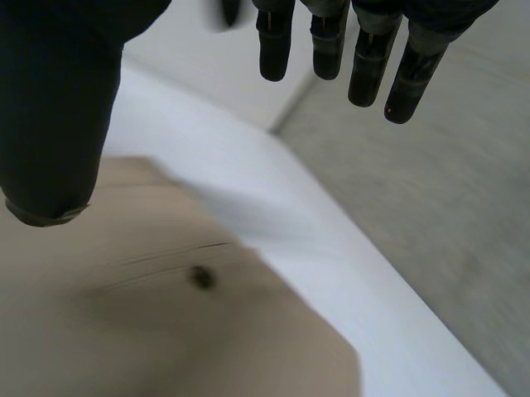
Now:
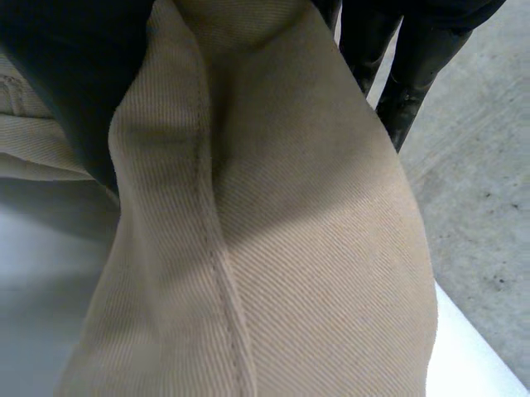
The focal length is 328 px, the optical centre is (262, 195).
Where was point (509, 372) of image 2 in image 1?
out of view
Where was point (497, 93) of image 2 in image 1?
[523, 175]
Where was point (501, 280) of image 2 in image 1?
out of view
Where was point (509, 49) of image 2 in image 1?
[528, 133]
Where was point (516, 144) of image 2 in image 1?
out of view
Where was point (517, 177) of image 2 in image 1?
out of view
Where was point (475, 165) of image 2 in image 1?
[512, 246]
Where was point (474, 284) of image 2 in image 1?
out of view
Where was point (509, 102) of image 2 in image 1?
out of view
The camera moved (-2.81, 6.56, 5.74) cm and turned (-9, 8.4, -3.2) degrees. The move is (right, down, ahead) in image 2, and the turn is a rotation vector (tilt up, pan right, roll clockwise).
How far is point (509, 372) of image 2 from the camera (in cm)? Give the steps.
Match in image 1: out of view, so can't triangulate
Depth by eye ≈ 47.2 cm
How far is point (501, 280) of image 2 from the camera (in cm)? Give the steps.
Match in image 1: out of view, so can't triangulate
Depth by eye ≈ 50.1 cm
